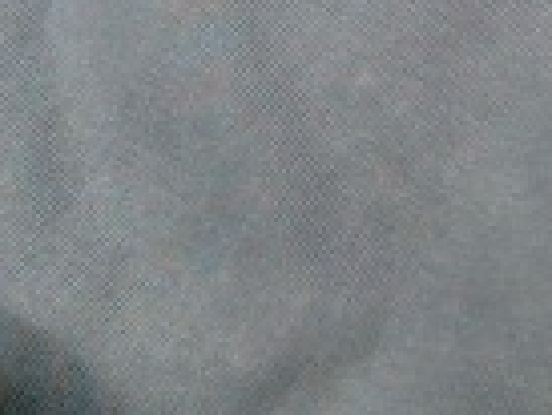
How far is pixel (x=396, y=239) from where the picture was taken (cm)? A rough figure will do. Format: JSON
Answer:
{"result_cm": 11}
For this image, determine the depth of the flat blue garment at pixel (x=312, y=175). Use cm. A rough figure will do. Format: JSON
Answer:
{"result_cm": 12}
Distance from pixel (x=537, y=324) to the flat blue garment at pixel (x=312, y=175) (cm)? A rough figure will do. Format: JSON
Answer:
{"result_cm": 4}
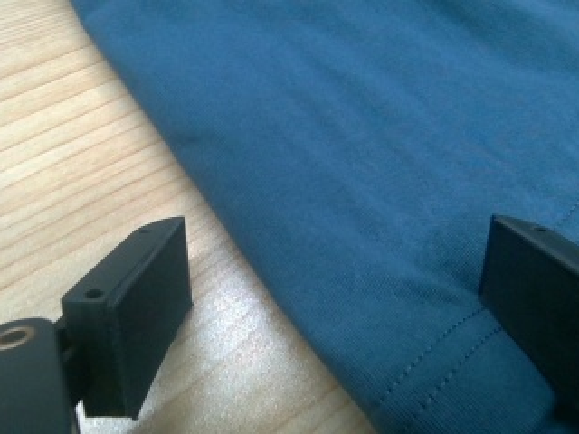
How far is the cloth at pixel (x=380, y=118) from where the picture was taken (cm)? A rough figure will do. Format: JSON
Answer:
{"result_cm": 13}
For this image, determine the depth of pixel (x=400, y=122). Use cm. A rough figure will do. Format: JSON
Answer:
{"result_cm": 13}
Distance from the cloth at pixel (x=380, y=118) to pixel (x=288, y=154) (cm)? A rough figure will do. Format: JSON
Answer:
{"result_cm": 4}
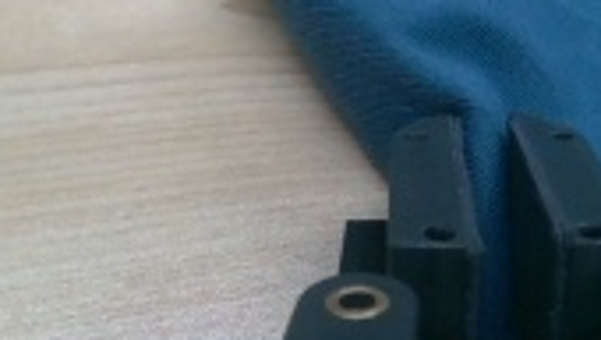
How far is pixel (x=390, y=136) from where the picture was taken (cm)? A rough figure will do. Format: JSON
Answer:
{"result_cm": 10}
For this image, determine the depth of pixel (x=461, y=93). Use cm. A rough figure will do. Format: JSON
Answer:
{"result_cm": 10}
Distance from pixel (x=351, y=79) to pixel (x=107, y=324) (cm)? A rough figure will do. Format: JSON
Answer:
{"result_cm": 5}
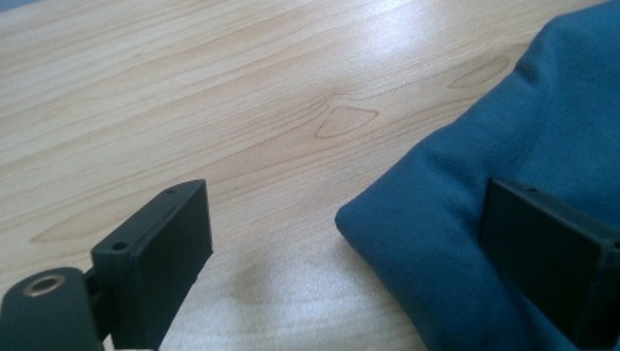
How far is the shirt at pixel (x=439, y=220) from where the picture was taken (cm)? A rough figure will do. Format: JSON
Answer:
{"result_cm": 9}
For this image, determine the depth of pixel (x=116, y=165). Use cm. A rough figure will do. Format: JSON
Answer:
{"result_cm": 15}
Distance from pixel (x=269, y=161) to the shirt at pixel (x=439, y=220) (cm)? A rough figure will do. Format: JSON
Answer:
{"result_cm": 8}
